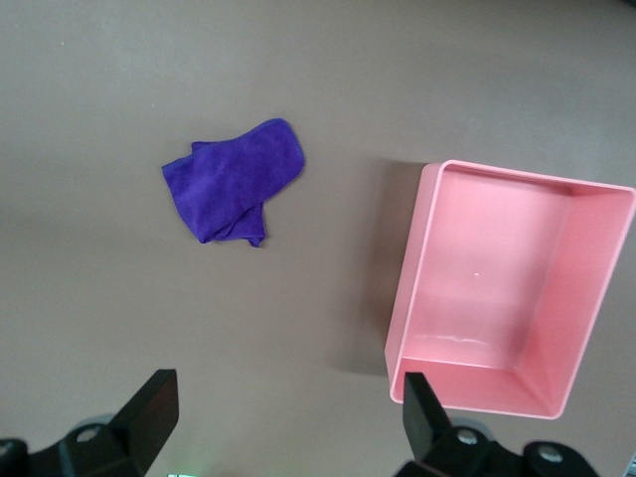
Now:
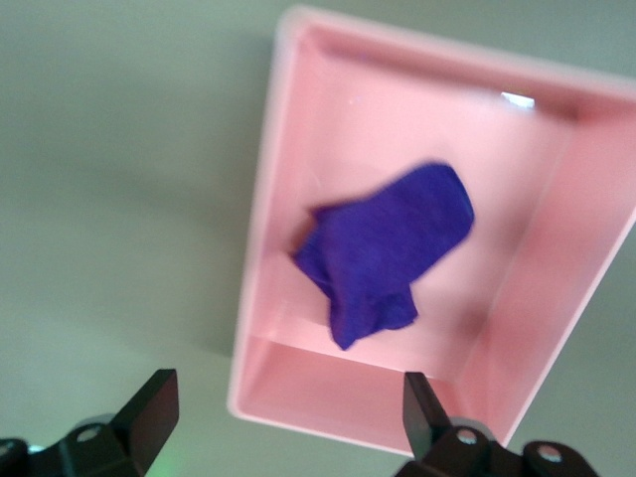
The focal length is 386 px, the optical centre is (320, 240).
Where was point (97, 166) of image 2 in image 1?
[276, 242]
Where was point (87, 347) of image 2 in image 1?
[247, 378]
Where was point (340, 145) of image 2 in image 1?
[438, 216]
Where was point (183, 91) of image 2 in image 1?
[340, 191]
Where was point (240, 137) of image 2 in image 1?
[375, 216]
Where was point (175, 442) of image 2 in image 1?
[307, 452]
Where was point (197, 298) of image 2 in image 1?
[337, 329]
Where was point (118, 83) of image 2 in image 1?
[298, 189]
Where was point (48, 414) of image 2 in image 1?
[203, 443]
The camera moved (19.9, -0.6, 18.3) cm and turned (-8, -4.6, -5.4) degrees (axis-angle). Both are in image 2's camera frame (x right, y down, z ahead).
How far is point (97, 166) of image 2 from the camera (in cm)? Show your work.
Same point in image 1: (276, 242)
Lens distortion: small
With the camera's turn undone = (276, 242) rotated by (8, 4.6, 5.4) degrees = (309, 185)
Disparity in x = 309 - 97 = 212 px
Pixels from centre = 309 - 320 = -11 px
Depth = (focal length * move right - pixels from centre * move ahead) / disparity = (386 * 19.9 - (-11) * 18.3) / 212 = (7681.4 - (-201.3)) / 212 = 7882.7 / 212 = 37.2 cm
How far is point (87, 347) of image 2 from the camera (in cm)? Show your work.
Same point in image 1: (247, 378)
Lens distortion: small
With the camera's turn undone = (247, 378) rotated by (8, 4.6, 5.4) degrees = (271, 313)
Disparity in x = 271 - 87 = 184 px
Pixels from centre = 271 - 320 = -49 px
Depth = (focal length * move right - pixels from centre * move ahead) / disparity = (386 * 19.9 - (-49) * 18.3) / 184 = (7681.4 - (-896.7)) / 184 = 8578.1 / 184 = 46.6 cm
